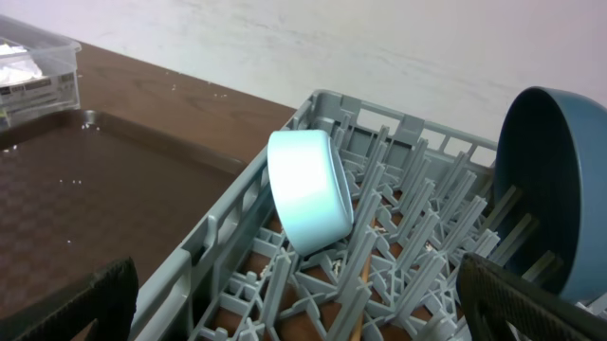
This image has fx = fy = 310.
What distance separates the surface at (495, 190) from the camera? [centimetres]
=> around 38.8 centimetres
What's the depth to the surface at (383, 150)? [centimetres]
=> around 40.6 centimetres
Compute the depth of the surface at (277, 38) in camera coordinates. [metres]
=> around 0.575 metres
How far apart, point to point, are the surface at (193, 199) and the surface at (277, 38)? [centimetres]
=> around 36.8 centimetres
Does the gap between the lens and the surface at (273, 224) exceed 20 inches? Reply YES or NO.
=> NO
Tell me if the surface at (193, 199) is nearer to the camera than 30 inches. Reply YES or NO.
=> YES
